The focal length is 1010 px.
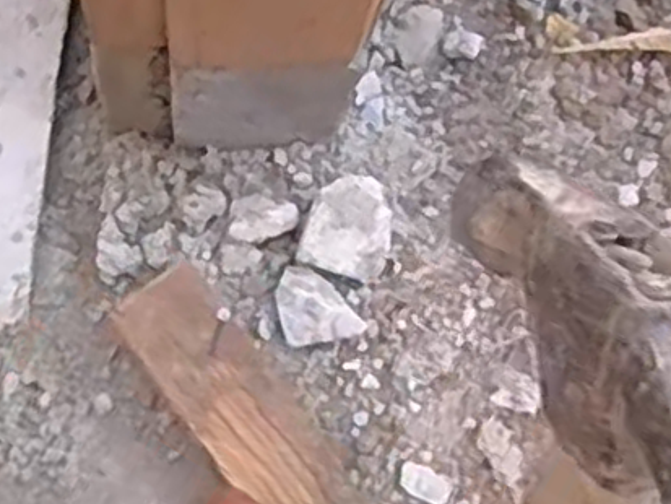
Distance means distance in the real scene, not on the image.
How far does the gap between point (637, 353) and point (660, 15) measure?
49.5 centimetres

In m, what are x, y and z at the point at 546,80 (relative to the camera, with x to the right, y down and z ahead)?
(0.126, -0.104, 0.616)

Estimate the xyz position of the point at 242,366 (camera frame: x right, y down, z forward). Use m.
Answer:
(-0.050, 0.060, 0.532)

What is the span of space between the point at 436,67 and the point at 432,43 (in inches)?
0.59

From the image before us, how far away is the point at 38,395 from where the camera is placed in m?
0.57

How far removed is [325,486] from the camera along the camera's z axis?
0.53m

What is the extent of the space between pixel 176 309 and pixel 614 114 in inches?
11.39

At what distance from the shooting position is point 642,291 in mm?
197

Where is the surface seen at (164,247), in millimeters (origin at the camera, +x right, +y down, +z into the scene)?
(-100, -2, 579)

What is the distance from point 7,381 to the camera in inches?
22.60

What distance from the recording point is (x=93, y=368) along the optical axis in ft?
1.89

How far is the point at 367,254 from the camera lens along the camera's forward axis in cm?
57.2

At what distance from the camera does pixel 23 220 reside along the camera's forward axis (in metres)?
0.58

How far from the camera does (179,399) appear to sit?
52.3cm

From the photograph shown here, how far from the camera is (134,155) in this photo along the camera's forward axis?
588mm
